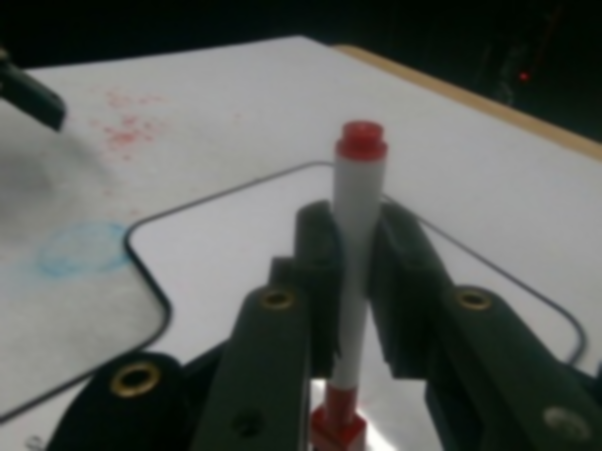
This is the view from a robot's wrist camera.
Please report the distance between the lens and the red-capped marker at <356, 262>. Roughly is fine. Roughly 93 millimetres.
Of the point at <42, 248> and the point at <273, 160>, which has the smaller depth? The point at <42, 248>.
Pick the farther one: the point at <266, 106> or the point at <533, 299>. The point at <266, 106>.
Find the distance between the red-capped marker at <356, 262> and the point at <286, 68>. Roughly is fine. Roughly 436 millimetres.
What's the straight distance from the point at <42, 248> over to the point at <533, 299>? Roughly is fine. Roughly 265 millimetres.
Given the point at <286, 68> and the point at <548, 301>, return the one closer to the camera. The point at <548, 301>.
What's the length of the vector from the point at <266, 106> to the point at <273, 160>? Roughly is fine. Roughly 105 millimetres.
